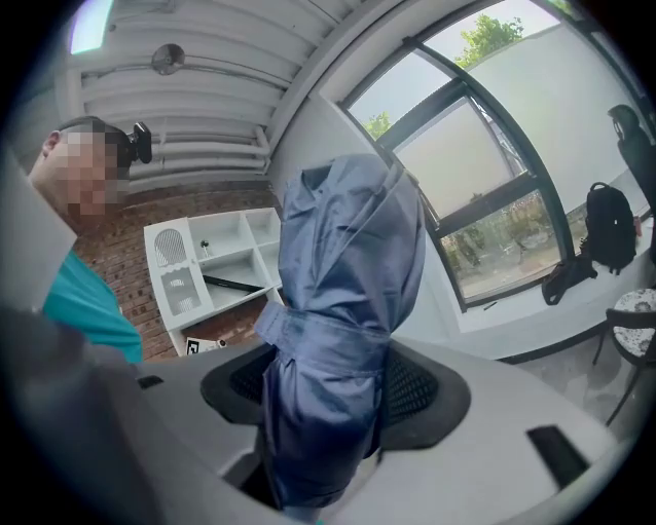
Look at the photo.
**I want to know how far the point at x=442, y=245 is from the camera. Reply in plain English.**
It's 40.2 inches away.

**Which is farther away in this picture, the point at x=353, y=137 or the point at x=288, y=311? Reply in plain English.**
Looks like the point at x=353, y=137.

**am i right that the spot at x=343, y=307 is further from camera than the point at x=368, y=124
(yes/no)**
no

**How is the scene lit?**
It is brightly lit by daylight from the large windows, with a ceiling light also visible.

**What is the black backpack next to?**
The large window

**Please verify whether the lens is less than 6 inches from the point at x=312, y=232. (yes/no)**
yes

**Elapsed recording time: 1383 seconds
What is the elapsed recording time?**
1383 seconds

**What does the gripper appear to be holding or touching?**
Blue-grey fabric

